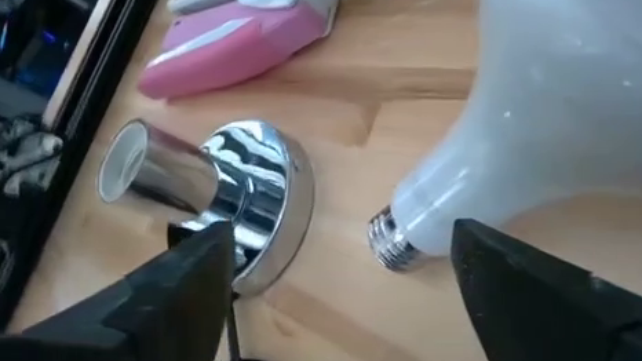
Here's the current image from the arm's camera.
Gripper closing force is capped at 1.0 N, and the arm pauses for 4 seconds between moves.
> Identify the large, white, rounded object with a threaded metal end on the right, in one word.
Lightbulb
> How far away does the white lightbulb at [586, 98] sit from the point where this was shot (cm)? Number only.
11.0
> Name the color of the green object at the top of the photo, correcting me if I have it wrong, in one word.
Pink
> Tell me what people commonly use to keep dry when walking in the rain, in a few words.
An umbrella or raincoat
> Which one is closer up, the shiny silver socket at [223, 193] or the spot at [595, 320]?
spot at [595, 320]
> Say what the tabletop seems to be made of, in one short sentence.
The tabletop seems to be made of light-colored wood.
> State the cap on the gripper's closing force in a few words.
1.0 N
